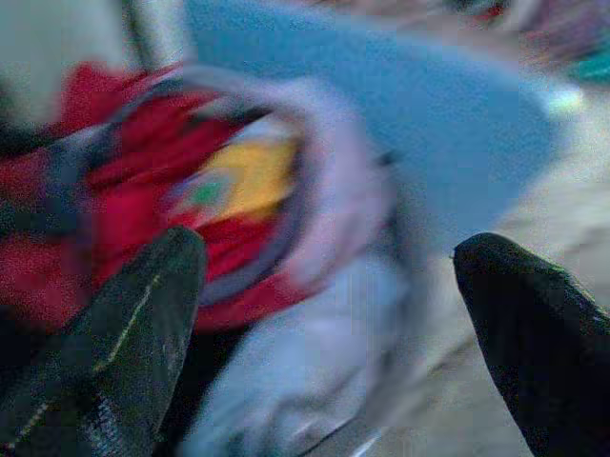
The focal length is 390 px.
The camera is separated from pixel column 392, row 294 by 9.7 inches.
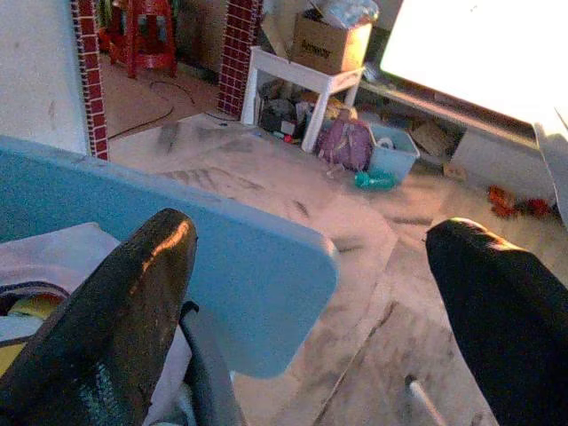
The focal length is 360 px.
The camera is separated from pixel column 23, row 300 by 7.6 inches.
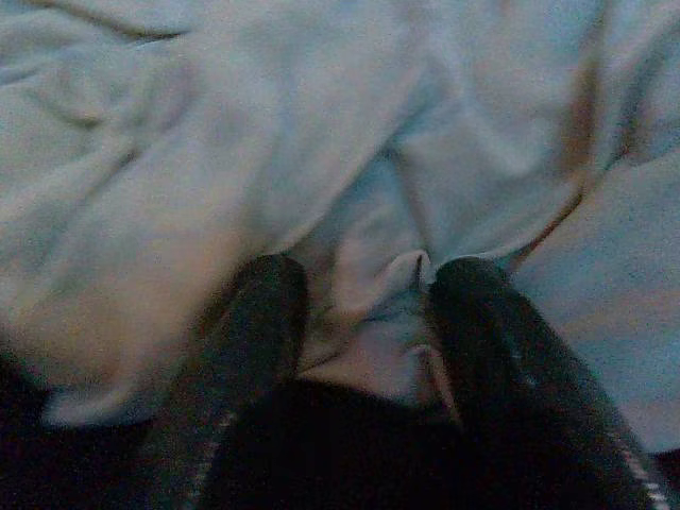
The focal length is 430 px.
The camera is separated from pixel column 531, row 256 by 3.5 inches.
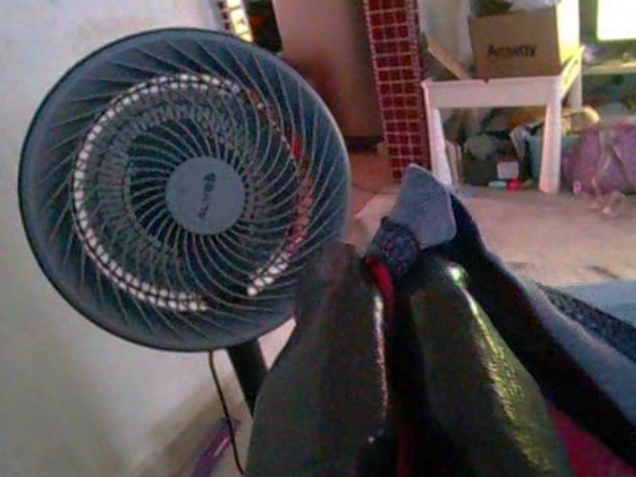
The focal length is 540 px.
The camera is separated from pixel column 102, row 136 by 17.6 inches.
